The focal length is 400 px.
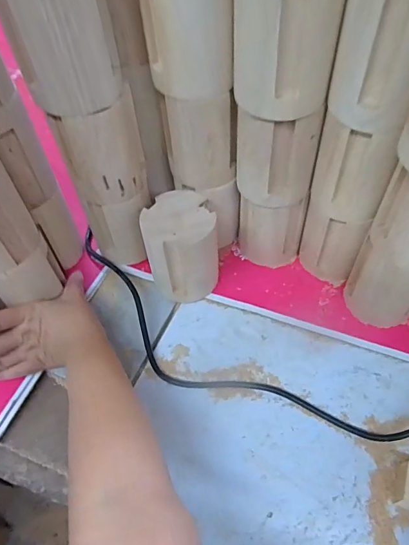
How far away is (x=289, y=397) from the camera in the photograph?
0.402 meters

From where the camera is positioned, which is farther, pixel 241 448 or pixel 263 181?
pixel 263 181

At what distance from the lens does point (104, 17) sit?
34.4cm

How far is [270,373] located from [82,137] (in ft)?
0.956

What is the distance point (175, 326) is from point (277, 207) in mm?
174

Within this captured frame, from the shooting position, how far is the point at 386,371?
0.416 m

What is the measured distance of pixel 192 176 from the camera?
45.2cm

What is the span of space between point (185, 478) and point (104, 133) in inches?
12.73

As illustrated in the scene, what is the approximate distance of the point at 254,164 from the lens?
405 mm

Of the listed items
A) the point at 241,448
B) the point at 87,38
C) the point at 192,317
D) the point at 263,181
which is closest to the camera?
the point at 87,38

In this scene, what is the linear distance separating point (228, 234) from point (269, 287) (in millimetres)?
90

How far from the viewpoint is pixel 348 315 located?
46.0 centimetres

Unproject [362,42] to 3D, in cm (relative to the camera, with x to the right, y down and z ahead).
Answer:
(10.9, -15.4, 30.2)

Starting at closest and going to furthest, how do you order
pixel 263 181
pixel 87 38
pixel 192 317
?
1. pixel 87 38
2. pixel 263 181
3. pixel 192 317

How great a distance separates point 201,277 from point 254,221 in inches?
3.40

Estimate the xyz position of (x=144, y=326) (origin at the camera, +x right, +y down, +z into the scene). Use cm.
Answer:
(-6.8, 6.3, 45.3)

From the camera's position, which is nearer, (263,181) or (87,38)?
(87,38)

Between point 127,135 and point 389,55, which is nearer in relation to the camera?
point 389,55

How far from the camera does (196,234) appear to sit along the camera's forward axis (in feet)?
1.367

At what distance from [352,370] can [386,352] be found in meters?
0.044

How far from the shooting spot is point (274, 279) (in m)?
0.499

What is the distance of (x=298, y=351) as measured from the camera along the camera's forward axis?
1.428 ft

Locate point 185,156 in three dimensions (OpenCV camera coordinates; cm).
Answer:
(-1.8, -11.4, 43.5)
